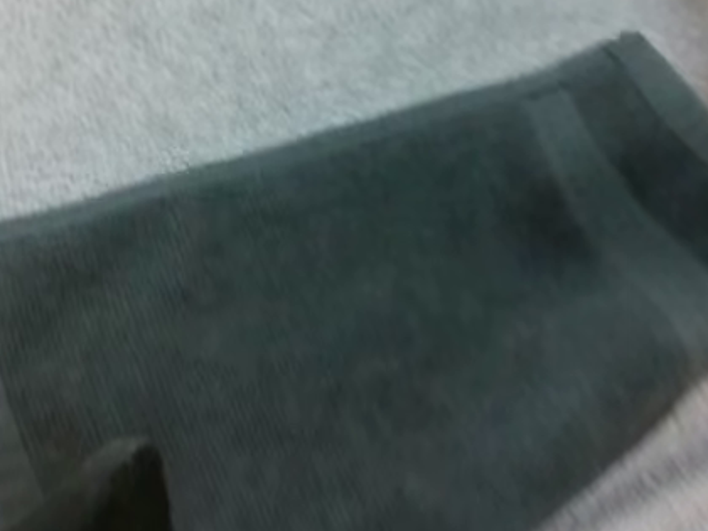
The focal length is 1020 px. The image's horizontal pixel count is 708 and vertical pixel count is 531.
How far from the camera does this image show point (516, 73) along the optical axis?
400 mm

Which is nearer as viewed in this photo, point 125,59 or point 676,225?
point 125,59

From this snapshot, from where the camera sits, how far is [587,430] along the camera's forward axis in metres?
0.348

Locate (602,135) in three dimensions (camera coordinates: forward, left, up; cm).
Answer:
(40.5, -9.9, 5.2)

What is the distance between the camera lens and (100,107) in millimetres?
332

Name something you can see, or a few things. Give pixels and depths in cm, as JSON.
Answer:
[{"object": "towel", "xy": [354, 329], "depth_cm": 32.8}]

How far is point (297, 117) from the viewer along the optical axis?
357 millimetres

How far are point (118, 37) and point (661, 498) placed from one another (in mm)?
246

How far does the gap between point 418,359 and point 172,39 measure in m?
0.135

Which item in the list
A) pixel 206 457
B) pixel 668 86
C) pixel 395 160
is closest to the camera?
pixel 206 457

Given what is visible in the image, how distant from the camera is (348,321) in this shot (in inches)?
12.95

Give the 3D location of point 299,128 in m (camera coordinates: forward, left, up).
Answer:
(0.356, 0.019, 0.047)

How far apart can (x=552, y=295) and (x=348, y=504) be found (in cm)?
10.3

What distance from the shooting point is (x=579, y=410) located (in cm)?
34.5

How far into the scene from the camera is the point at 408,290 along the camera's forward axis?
337 mm

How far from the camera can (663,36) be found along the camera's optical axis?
43.6cm

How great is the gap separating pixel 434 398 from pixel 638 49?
0.630 feet

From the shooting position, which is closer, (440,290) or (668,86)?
(440,290)
